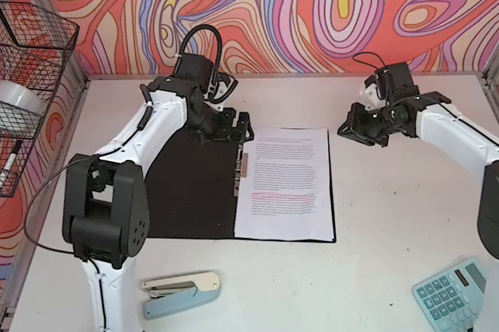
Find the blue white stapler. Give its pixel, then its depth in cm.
(178, 292), 82.3 cm
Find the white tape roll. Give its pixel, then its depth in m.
(13, 92), 0.754 m
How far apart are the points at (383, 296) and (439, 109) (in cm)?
39.8
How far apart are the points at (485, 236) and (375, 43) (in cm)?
73.8
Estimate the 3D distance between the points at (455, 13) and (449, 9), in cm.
2.1
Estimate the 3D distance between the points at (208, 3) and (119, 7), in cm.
22.6
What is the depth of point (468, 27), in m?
1.171
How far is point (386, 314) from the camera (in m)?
0.824
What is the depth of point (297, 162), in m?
1.050
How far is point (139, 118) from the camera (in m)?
0.625
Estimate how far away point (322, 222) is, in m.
0.939
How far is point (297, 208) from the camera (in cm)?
96.0
